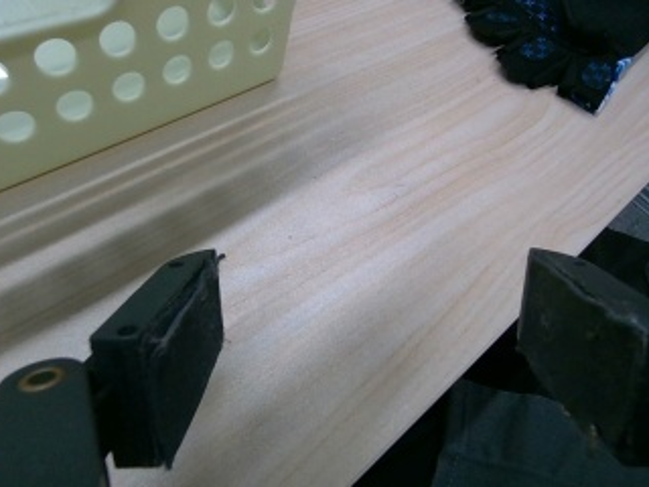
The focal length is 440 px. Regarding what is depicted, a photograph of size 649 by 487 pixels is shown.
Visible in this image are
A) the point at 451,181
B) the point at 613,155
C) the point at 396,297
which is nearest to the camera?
the point at 396,297

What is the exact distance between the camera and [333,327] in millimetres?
124

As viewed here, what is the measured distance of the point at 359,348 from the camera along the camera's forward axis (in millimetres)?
123

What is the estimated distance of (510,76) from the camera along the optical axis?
0.198 metres

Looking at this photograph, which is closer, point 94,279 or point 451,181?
point 94,279

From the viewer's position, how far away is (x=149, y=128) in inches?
5.61

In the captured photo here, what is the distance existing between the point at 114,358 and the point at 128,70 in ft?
0.288

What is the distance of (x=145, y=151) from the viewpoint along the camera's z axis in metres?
0.141

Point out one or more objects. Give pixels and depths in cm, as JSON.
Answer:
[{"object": "basket wall", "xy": [98, 78], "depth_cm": 11.6}]

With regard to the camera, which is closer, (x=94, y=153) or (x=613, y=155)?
(x=94, y=153)

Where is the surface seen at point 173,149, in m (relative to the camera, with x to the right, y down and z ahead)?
(-0.049, -0.030, 0.143)

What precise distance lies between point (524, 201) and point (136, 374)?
146mm

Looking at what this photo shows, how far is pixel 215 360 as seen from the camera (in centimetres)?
10.9

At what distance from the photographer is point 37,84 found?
106 millimetres

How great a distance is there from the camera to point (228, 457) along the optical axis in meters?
0.104

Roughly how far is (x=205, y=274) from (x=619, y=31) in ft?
0.783

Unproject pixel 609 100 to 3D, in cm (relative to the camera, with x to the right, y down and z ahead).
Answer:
(13.6, -6.8, 20.5)

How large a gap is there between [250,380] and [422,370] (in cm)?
4.8
